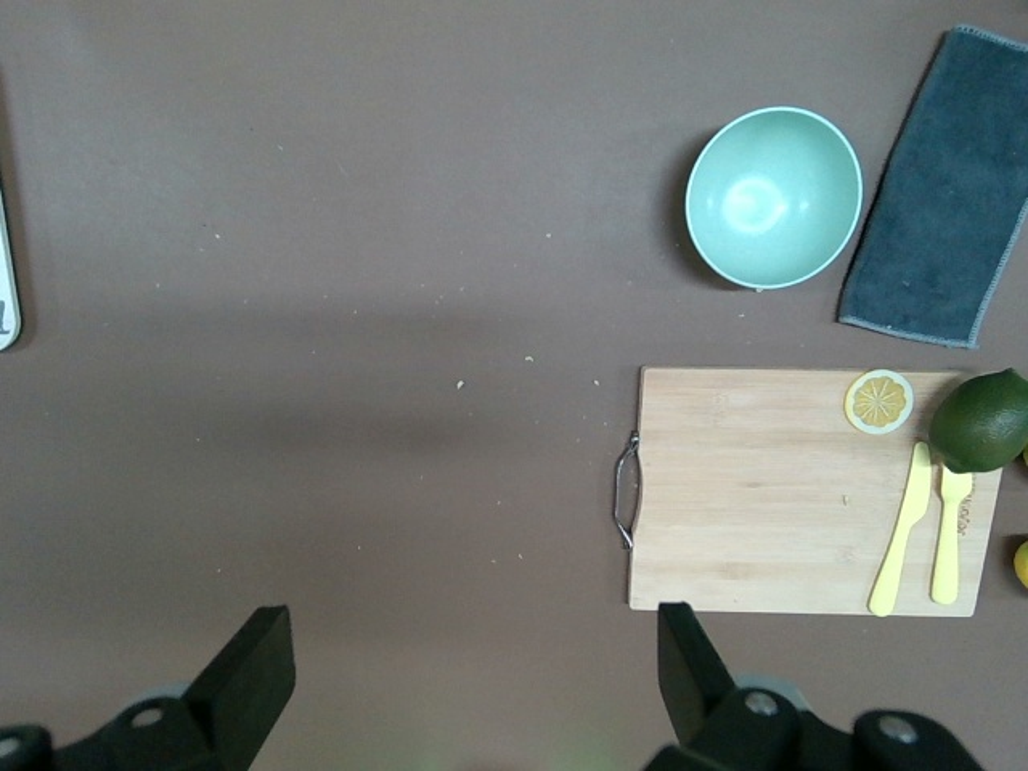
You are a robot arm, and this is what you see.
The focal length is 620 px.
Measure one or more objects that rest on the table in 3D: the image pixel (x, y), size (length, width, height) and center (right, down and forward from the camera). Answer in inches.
- turquoise bowl: [775, 196]; [5.2, 5.0, 1.9]; [8.0, -5.8, 19.7] in

